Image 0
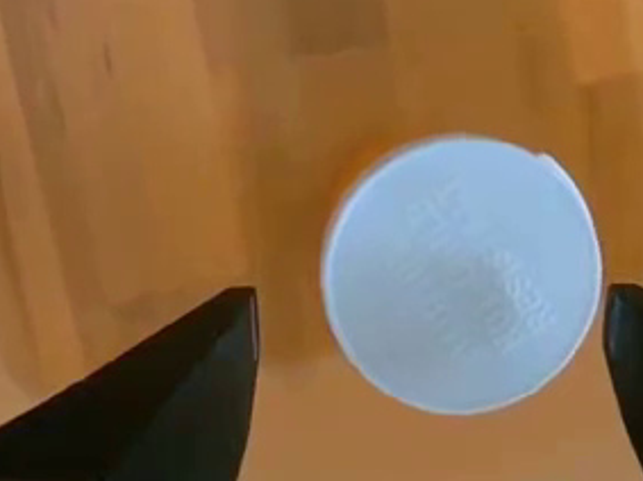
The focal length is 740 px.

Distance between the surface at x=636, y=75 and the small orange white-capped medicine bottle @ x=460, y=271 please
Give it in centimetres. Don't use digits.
Ten centimetres

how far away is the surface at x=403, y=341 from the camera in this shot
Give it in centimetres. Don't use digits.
Eleven centimetres

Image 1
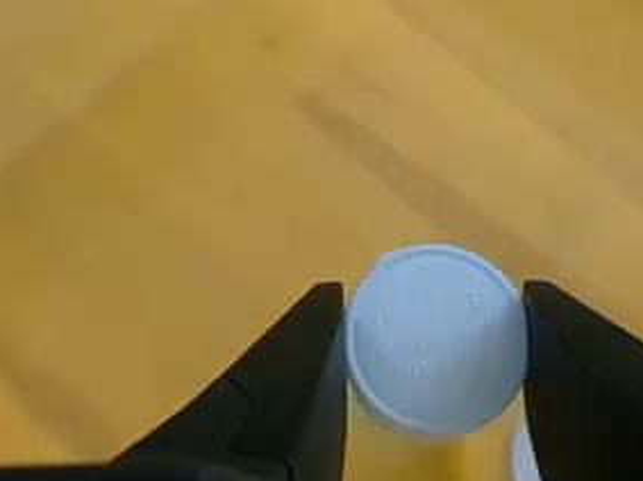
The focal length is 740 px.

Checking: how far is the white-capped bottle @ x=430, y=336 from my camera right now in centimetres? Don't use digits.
Ten centimetres

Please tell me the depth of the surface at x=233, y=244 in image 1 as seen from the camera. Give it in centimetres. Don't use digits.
Nineteen centimetres

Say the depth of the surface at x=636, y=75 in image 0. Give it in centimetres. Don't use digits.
Seventeen centimetres

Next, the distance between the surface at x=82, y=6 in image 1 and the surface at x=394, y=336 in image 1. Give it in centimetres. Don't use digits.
Fifteen centimetres

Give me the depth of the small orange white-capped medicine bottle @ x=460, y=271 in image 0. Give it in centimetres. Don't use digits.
Eleven centimetres

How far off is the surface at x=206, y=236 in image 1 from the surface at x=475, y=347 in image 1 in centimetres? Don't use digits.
Eleven centimetres

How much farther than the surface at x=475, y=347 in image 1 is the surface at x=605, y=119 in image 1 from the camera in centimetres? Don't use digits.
Eleven centimetres

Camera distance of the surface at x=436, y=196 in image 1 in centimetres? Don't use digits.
Nineteen centimetres

